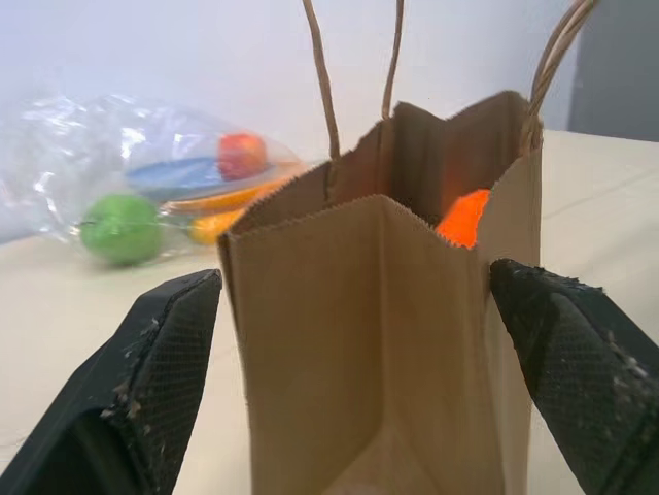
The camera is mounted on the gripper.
Prompt: What is the distance between the spot at 291,317 and the spot at 199,184, measured point to point? Give it in cm. Round it.
Response: Roughly 38 centimeters in a straight line.

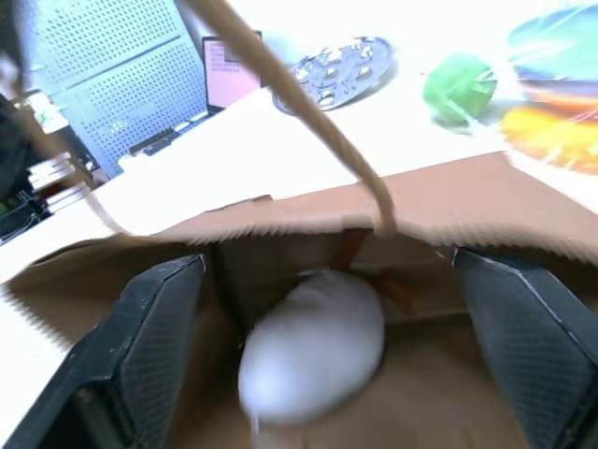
Prompt: What is the distance between the spot at 64,21 and the spot at 526,381, measured point to point? Give it in cm. Round it.
Response: Roughly 129 centimeters in a straight line.

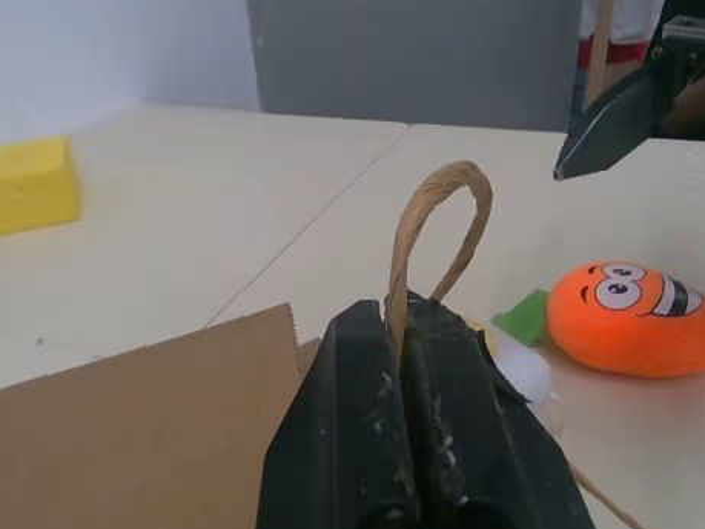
Prompt: What is the distance between the spot at 48,343 and the spot at 541,328, measured point to point? Give it in cm. Round it.
Response: Roughly 31 centimeters in a straight line.

